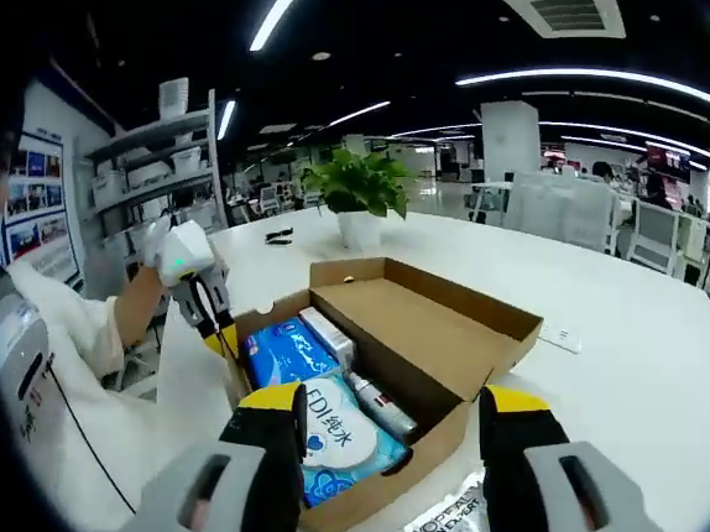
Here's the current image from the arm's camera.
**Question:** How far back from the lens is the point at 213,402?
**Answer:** About 29.4 centimetres

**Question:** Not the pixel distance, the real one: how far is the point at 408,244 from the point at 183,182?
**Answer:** About 220.0 centimetres

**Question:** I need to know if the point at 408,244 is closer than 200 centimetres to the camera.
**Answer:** Yes

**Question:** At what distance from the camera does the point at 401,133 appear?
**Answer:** About 519.7 centimetres

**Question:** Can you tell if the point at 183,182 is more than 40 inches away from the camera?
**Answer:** Yes

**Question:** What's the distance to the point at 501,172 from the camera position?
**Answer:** About 453.0 centimetres

